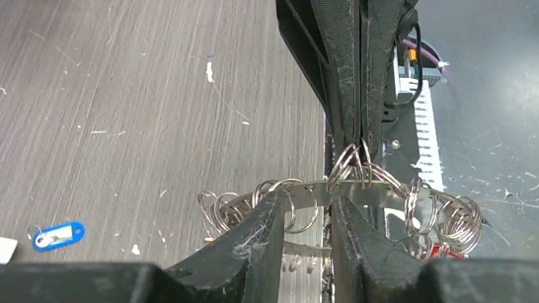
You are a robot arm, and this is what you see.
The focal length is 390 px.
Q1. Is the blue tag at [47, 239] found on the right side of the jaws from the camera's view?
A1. no

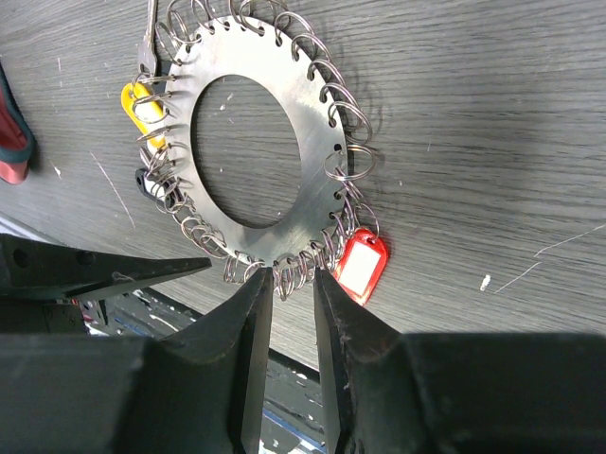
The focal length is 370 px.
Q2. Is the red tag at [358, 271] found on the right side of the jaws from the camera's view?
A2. yes

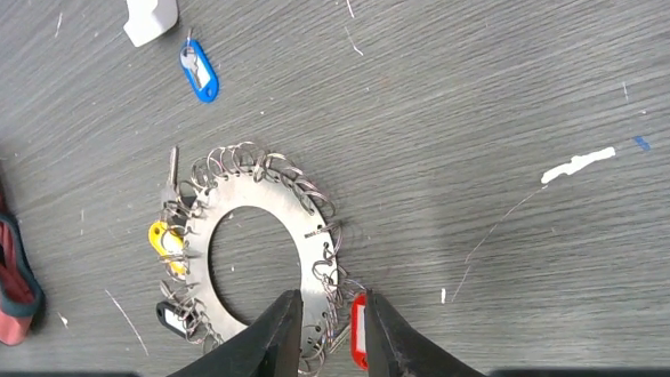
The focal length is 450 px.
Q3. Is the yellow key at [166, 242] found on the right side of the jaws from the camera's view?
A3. no

